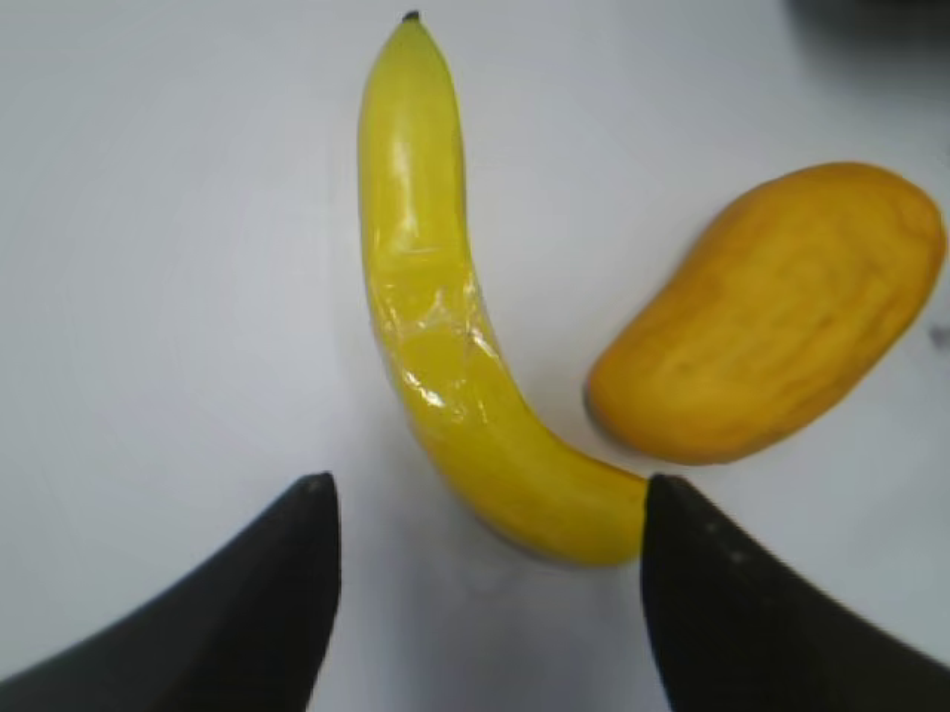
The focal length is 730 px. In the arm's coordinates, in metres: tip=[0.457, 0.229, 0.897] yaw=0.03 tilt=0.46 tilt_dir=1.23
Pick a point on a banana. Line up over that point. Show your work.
Banana: pixel (463, 389)
Spot straight below the gripper: (418, 450)
Error right in the image: about 0.014 m
Error up in the image: about 0.020 m
Image right, in the arm's axes = (cos(yaw), sin(yaw)) = (cos(0.03), sin(0.03)) = (1.000, 0.030)
Image up, in the arm's axes = (-sin(yaw), cos(yaw)) = (-0.030, 1.000)
Move = error right * image right + error up * image up = 0.014 * (1.000, 0.030) + 0.020 * (-0.030, 1.000) = (0.013, 0.020) m
Target = tip + move = (0.457, 0.229) + (0.013, 0.020) = (0.470, 0.249) m
Length of the move = sqrt(0.013^2 + 0.020^2) = 0.024 m
Already lined up (within 0.02 m)? 0.024 >= 0.02, so no
